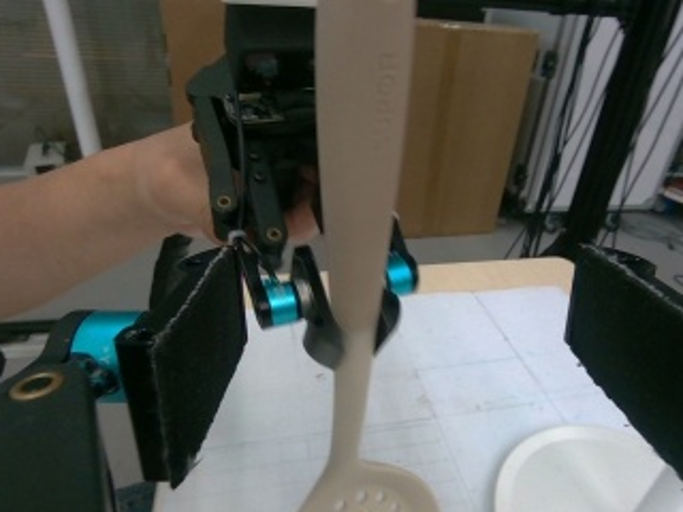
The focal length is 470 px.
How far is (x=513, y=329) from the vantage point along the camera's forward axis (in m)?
0.56

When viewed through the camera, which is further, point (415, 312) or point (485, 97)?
point (485, 97)

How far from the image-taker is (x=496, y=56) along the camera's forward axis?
1723mm

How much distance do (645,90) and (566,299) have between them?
3.059ft

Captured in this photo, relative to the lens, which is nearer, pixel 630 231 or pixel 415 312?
pixel 415 312

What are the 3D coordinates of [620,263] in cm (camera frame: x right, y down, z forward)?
(5.3, 0.1, 8.6)

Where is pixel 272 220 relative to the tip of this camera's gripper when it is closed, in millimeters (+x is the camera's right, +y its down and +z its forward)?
(-39, -20, 63)

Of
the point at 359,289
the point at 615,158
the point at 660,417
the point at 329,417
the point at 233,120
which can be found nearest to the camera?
the point at 660,417

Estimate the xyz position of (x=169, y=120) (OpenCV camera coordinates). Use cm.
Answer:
(-91.4, -72.4, 250.0)

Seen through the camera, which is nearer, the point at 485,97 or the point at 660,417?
the point at 660,417

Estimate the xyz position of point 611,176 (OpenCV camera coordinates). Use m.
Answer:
(0.795, -0.236, 1.331)

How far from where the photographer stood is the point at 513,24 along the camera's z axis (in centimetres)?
194.4

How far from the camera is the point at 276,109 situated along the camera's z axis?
0.654ft

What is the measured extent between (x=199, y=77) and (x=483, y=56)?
5.773 ft

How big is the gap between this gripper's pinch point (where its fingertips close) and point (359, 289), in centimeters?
2.3

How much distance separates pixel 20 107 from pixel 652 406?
282.5cm

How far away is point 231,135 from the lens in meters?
0.20

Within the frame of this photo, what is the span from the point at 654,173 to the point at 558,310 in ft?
7.68

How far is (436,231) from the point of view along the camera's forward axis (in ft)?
6.81

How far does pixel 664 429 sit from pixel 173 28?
5.781ft

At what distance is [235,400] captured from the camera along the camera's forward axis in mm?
454

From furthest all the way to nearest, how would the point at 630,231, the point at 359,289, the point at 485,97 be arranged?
the point at 630,231 → the point at 485,97 → the point at 359,289

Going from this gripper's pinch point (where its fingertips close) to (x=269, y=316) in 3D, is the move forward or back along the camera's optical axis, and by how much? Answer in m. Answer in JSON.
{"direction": "forward", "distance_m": 0.049}

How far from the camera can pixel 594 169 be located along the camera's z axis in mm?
1335

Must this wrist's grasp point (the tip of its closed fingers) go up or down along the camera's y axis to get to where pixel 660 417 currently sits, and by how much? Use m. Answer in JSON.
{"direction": "down", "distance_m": 0.020}

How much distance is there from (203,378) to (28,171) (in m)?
2.36

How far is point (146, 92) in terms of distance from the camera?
95.01 inches
